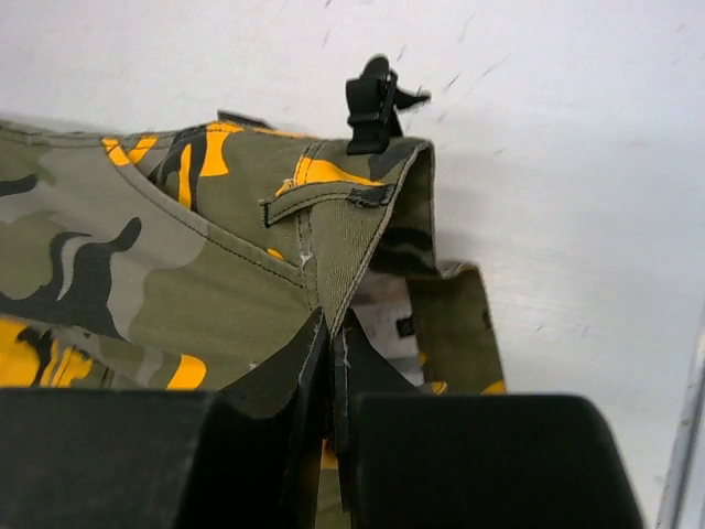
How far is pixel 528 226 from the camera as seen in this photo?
0.261 m

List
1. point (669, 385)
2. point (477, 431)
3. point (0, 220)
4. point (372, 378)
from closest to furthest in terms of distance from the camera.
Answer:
point (477, 431), point (372, 378), point (669, 385), point (0, 220)

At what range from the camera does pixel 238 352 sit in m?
0.226

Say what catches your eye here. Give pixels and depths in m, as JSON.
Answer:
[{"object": "trousers", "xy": [198, 276], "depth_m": 0.243}, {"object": "black clip", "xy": [372, 105], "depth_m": 0.160}]

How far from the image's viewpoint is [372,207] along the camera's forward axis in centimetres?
14.5

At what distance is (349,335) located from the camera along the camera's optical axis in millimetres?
114

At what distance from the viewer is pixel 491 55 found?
0.283 m

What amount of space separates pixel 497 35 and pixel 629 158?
4.62 inches

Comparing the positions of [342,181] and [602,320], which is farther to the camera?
[602,320]

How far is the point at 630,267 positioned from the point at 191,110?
0.341 metres

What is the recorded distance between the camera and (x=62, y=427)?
0.104ft

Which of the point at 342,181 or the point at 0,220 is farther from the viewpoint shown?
the point at 0,220

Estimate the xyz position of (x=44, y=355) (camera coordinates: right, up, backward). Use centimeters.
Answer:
(-23.5, -6.4, -32.5)

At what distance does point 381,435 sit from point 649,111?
0.970 feet

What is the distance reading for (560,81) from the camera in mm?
267

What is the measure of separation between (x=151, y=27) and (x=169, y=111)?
93 mm

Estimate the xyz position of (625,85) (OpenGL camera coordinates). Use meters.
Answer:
(0.163, 0.111, -0.255)

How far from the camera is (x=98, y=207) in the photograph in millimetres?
283
